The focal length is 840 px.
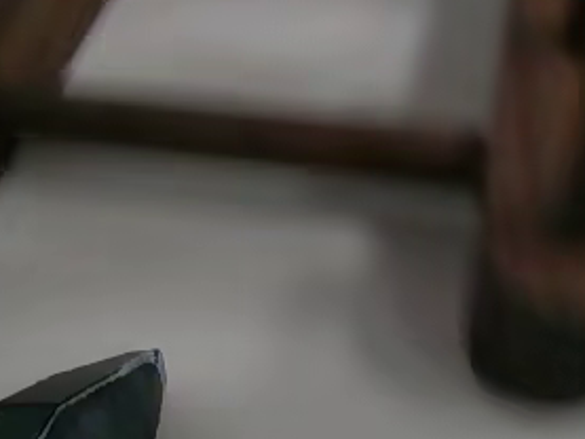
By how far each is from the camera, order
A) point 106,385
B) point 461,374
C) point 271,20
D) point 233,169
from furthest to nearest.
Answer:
1. point 271,20
2. point 233,169
3. point 461,374
4. point 106,385

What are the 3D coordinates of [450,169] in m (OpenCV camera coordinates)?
(0.022, -0.007, 0.116)

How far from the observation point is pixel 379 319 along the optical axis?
0.368ft

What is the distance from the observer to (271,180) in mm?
132

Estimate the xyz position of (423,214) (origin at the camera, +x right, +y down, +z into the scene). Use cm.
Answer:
(2.0, -0.1, 12.4)

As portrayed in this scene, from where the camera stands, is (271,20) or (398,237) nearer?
(398,237)

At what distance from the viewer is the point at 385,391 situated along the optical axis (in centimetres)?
10.5

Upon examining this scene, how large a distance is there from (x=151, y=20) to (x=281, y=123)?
61 mm

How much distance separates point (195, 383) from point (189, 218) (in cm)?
2.9

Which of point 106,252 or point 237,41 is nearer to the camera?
point 106,252

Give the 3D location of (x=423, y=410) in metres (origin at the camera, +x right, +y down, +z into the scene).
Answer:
(0.016, 0.024, 0.103)

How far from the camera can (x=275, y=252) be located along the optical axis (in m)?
0.121

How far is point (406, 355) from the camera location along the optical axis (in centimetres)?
10.8

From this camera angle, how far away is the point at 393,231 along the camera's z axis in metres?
0.123

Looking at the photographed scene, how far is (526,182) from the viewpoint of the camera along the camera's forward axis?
10.1cm

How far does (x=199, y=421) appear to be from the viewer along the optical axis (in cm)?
10.4

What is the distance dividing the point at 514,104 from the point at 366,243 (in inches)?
1.12

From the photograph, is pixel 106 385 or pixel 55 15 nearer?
pixel 106 385

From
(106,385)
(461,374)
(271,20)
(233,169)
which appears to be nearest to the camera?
(106,385)

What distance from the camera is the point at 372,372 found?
0.107m

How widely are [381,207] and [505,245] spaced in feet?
0.110

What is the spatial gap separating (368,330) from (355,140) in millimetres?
26

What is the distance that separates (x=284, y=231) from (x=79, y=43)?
6.2 centimetres
